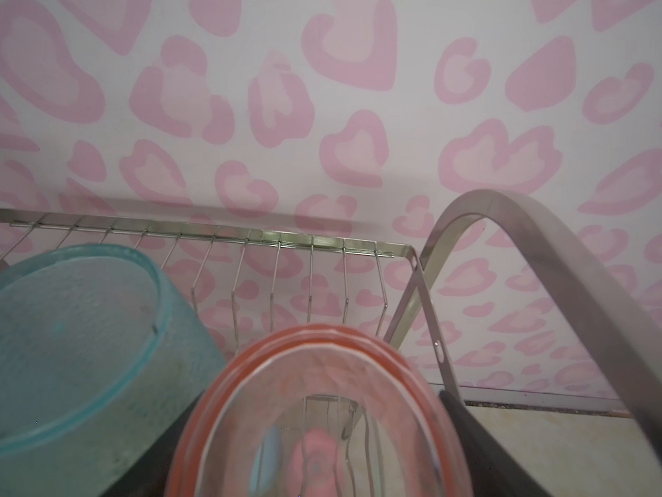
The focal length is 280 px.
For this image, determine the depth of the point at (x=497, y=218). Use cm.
12.0 cm

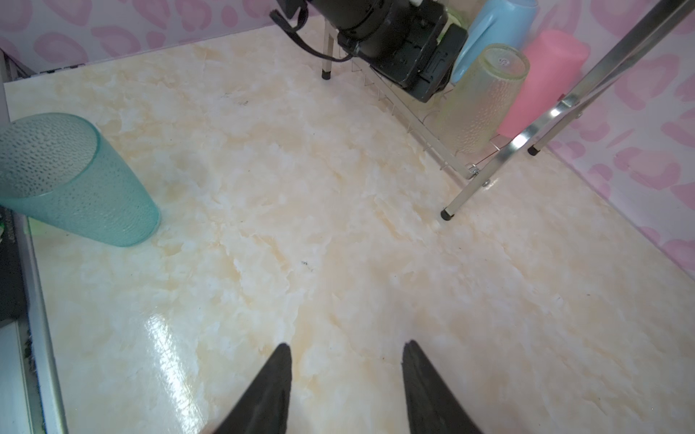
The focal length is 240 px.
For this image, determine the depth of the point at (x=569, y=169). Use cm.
42.3 cm

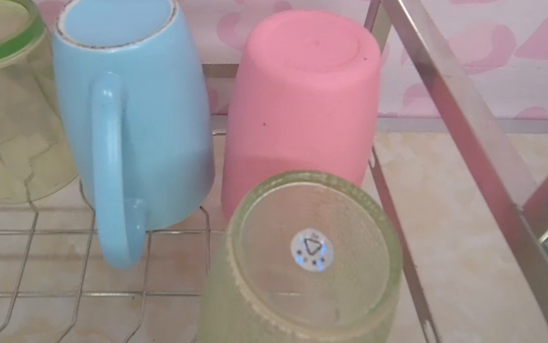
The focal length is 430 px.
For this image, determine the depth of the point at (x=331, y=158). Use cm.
19.0 cm

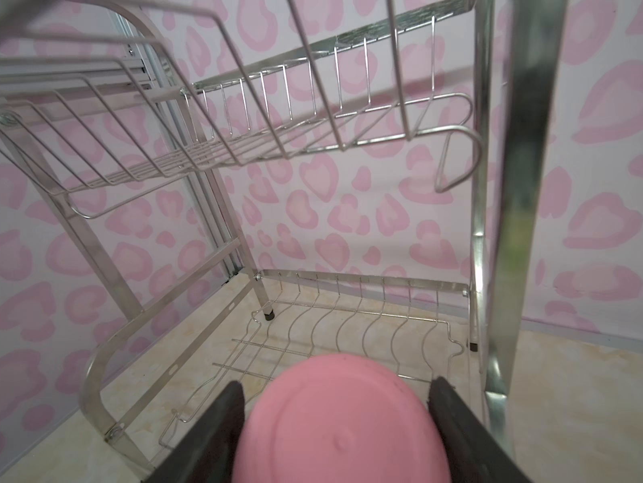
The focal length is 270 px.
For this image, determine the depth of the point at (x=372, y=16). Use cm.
30.5 cm

